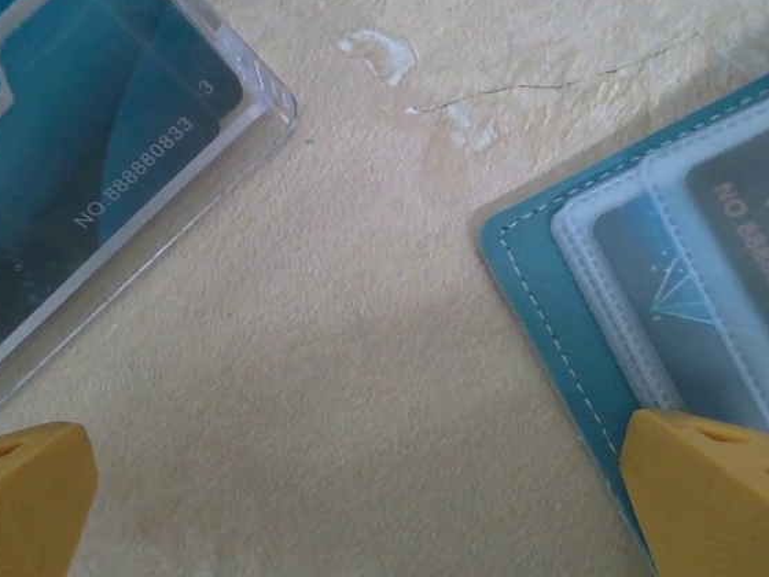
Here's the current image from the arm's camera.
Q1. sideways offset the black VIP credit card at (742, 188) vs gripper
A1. right by 65 millimeters

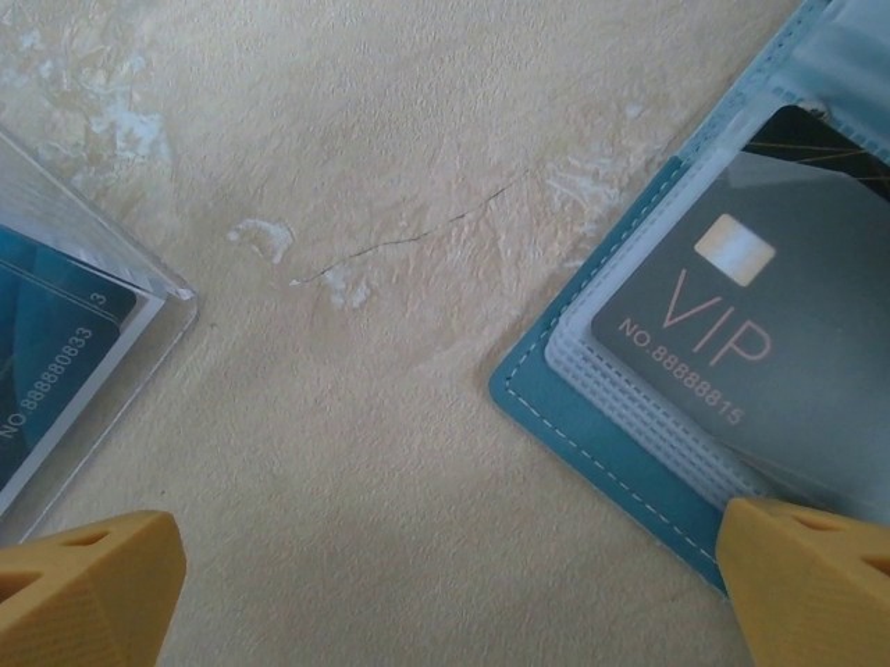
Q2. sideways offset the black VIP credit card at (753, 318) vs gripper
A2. right by 54 millimeters

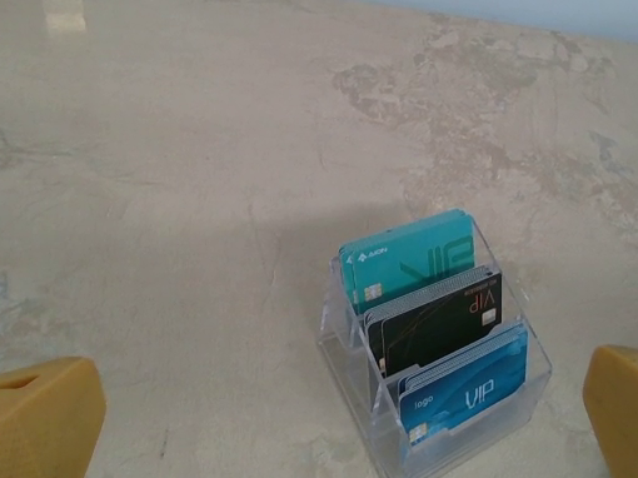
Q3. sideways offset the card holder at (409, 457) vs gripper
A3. right by 36 millimeters

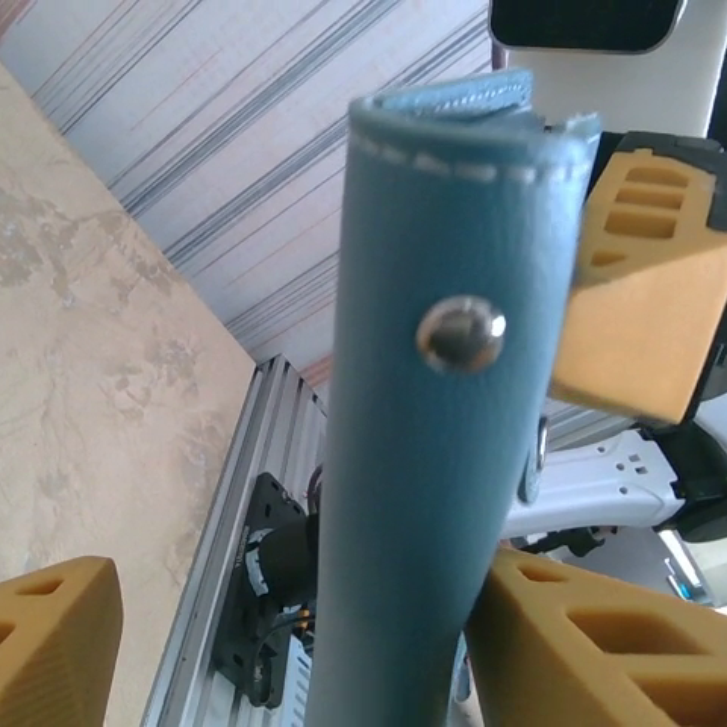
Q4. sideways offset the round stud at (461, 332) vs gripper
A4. right by 17 millimeters

